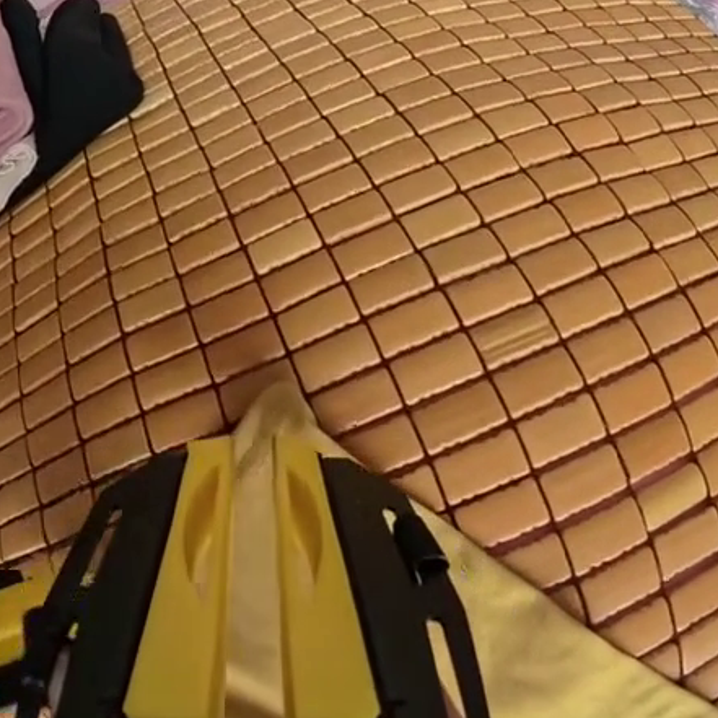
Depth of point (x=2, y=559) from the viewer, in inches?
That's 8.6 inches.

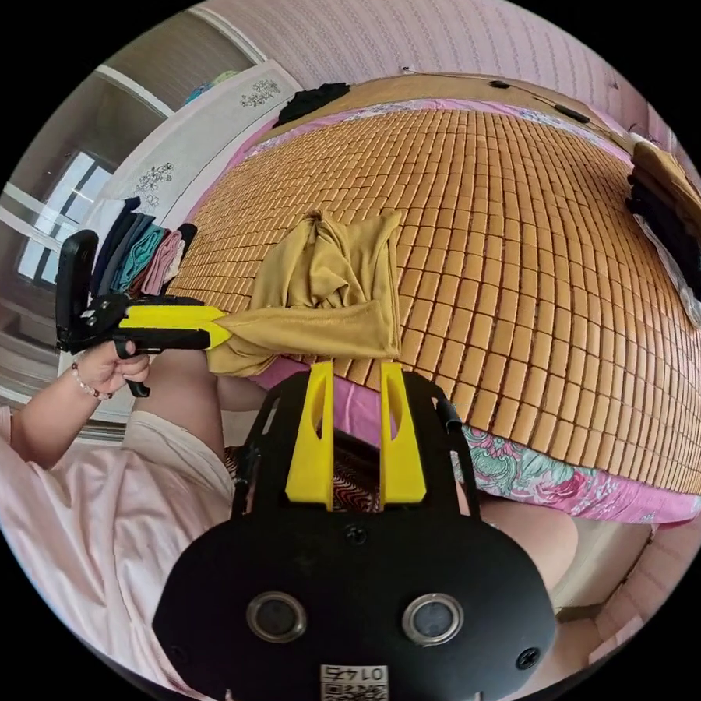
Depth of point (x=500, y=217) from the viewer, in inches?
That's 9.2 inches.

